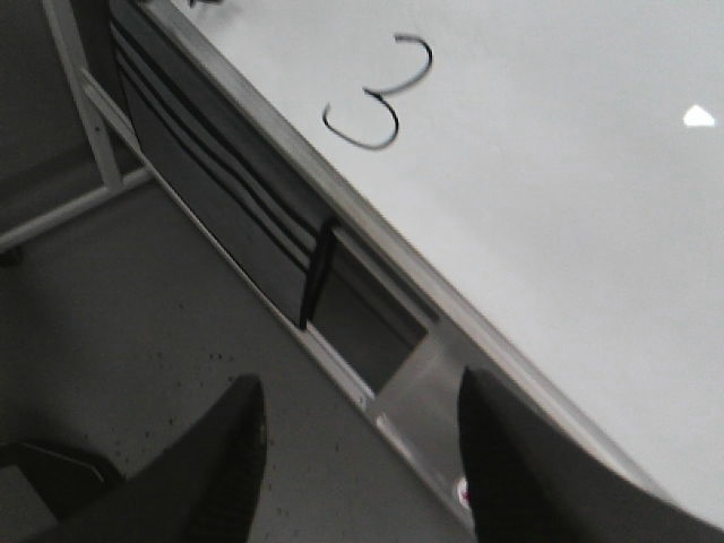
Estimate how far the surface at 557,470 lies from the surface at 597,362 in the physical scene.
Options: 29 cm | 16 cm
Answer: 29 cm
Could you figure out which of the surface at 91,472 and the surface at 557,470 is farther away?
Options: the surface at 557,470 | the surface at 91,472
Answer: the surface at 91,472
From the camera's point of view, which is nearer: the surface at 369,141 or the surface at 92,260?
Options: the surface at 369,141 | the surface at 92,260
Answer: the surface at 369,141
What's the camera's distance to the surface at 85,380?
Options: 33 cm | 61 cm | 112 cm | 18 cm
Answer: 112 cm
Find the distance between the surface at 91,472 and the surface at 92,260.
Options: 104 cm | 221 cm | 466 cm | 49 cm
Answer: 49 cm
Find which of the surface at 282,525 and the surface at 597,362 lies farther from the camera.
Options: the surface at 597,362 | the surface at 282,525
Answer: the surface at 282,525
